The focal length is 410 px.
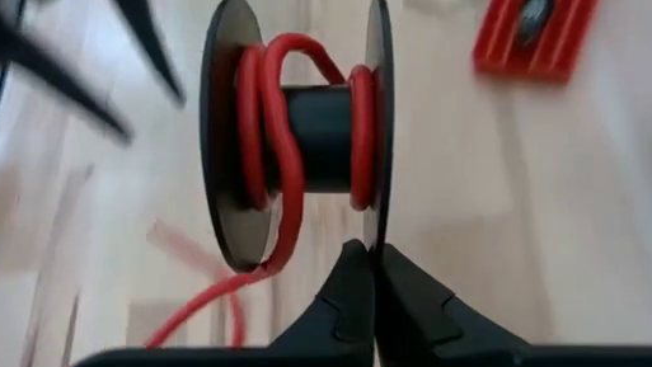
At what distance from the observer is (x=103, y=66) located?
1.095 feet

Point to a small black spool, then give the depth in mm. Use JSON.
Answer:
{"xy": [303, 135], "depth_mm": 98}

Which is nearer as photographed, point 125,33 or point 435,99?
point 435,99

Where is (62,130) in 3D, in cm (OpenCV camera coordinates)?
(-20.9, -4.2, 32.7)

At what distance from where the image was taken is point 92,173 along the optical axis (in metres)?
0.297

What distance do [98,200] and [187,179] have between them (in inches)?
3.01

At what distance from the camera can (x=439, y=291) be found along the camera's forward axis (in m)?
0.076

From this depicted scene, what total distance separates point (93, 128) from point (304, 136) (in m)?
0.277

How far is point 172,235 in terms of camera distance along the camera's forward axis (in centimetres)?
25.1

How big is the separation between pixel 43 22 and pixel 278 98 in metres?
0.415

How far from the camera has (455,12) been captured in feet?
0.746

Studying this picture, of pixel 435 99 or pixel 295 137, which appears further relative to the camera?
pixel 435 99

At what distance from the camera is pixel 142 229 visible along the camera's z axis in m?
0.261

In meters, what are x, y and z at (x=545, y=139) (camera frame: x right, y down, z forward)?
(0.100, -0.020, 0.187)

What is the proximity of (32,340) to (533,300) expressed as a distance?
0.301m

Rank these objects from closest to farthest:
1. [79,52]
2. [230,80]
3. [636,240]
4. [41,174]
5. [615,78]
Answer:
[230,80], [636,240], [615,78], [41,174], [79,52]

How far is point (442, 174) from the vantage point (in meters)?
0.200

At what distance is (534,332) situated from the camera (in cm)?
16.4
